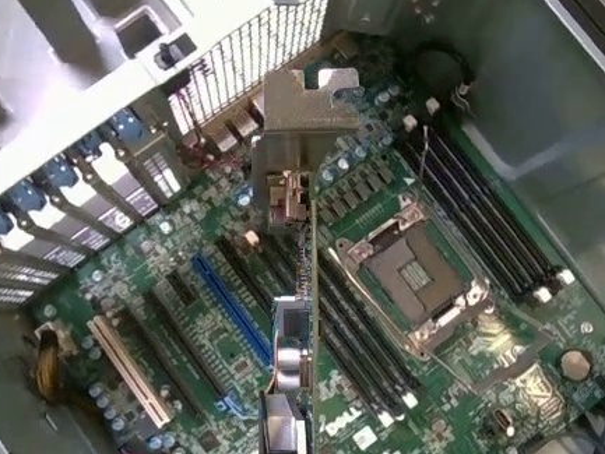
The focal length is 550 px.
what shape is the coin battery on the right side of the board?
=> round and flat
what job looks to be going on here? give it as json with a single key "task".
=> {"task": "installing or removing an expansion card in a desktop computer"}
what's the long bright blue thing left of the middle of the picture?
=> it's an expansion slot on the motherboard.
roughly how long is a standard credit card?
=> a standard credit card is about 8.6 cm long.
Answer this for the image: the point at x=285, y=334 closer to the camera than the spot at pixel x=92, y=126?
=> yes
